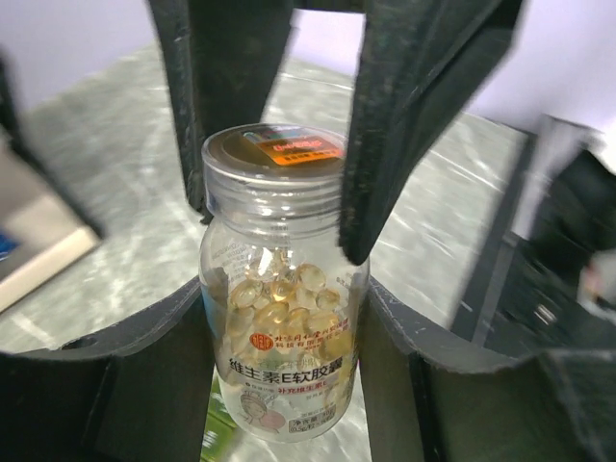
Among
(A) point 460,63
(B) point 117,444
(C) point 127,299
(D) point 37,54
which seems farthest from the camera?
(D) point 37,54

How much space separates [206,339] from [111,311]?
33.3 centimetres

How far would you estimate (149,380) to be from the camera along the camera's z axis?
0.251 feet

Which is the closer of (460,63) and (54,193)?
(460,63)

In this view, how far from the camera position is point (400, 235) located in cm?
45.9

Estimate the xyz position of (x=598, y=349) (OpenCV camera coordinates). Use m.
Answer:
(0.288, 0.115, 0.368)

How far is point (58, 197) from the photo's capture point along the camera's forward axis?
0.423 metres

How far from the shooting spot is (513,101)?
60.8cm

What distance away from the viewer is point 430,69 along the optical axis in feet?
0.249

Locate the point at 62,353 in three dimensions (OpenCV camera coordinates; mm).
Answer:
(-44, 21, 66)

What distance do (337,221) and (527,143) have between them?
59.2 cm

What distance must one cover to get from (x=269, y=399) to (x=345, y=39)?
70.2cm

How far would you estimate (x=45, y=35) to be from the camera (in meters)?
0.589

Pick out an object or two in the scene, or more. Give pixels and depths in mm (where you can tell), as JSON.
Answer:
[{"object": "pills", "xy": [280, 298], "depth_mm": 98}, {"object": "clear bottle", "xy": [284, 384]}]

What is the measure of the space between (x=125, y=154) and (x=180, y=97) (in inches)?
20.39

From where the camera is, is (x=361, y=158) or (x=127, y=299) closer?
(x=361, y=158)

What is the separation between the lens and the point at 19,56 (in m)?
0.572

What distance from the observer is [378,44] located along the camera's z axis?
65 mm
